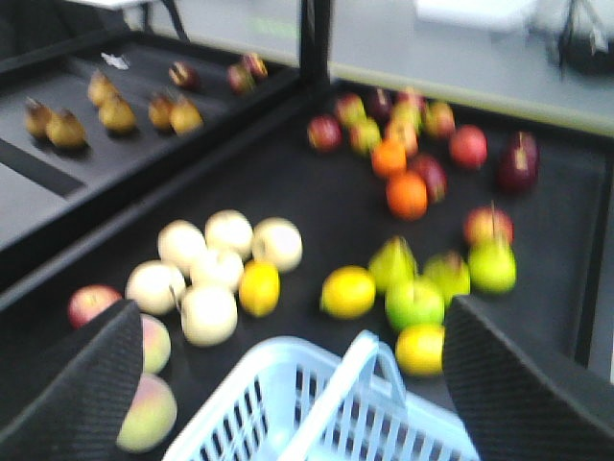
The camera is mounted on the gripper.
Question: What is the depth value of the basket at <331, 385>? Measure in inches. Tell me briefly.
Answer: From where the picture was taken, the basket at <331, 385> is about 13.8 in away.

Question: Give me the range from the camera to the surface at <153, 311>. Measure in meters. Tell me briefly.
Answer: From where the picture was taken, the surface at <153, 311> is about 0.709 m away.

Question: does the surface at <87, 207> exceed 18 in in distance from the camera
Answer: yep

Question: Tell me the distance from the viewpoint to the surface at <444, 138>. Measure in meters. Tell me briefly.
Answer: Relative to the camera, the surface at <444, 138> sits at a depth of 1.157 m.

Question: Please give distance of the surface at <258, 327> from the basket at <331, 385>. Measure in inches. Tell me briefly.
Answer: Going straight from the surface at <258, 327> to the basket at <331, 385> covers 14.9 in.

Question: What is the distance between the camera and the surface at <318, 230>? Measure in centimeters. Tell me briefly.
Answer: The distance from the camera to the surface at <318, 230> is 89.9 cm.

